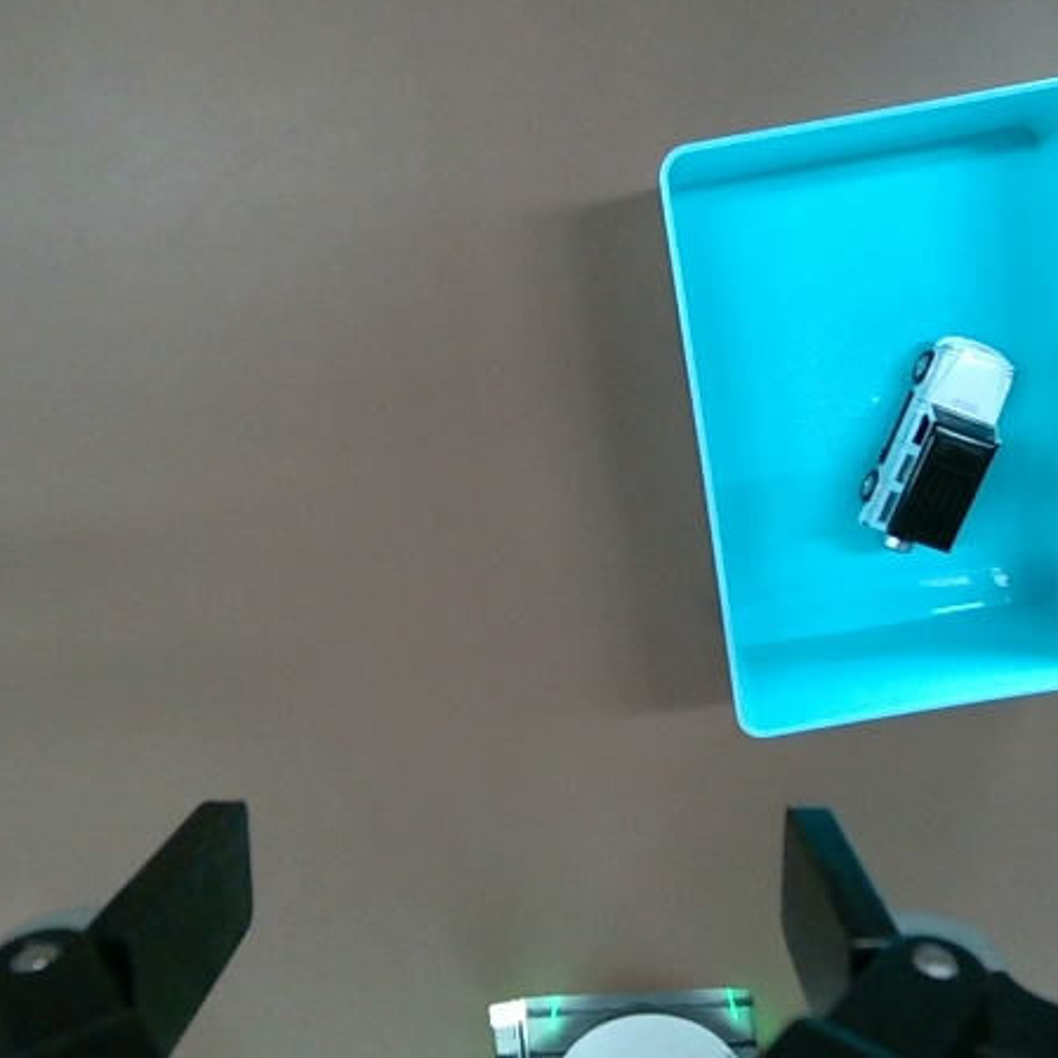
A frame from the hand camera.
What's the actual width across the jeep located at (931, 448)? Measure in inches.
That'd be about 2.4 inches.
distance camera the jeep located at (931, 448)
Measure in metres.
Estimated at 0.528 metres.
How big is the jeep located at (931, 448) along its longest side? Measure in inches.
Maybe 5.1 inches.
